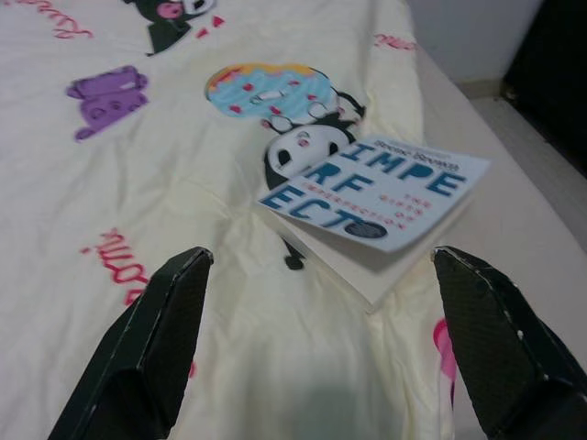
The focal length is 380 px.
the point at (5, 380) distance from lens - 22.6 cm.
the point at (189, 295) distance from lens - 9.2 cm.
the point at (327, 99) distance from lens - 44.5 cm.
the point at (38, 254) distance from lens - 28.2 cm.
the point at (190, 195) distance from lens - 33.9 cm.
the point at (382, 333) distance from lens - 28.8 cm.
